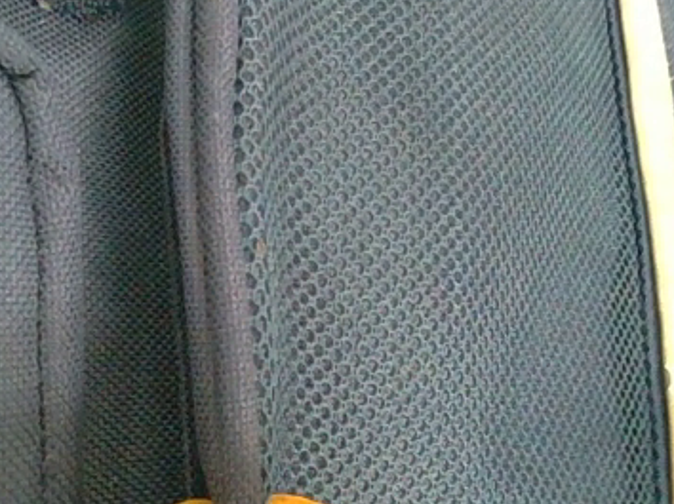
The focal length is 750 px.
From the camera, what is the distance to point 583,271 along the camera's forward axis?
0.457 ft

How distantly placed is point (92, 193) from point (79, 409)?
1.21 inches

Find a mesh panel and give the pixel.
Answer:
[433, 288]

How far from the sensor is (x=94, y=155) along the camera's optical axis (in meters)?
0.106

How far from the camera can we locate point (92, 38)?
11.0 cm

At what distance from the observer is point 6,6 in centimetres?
10.4

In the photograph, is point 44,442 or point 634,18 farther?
point 634,18

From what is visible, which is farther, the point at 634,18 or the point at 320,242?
the point at 634,18

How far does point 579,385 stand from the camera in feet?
0.436

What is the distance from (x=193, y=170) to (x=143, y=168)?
0.024 m

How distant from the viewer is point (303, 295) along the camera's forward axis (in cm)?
9.6

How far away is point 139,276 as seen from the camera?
105 mm

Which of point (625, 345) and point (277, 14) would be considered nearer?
point (277, 14)

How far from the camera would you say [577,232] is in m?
0.141

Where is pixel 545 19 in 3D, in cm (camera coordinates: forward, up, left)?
(14.7, 4.3, -3.8)

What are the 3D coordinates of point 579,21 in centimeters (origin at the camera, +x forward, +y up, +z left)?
(15.5, 4.5, -4.7)

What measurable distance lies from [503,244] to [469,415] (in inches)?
1.14

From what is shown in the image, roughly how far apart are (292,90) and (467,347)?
46mm
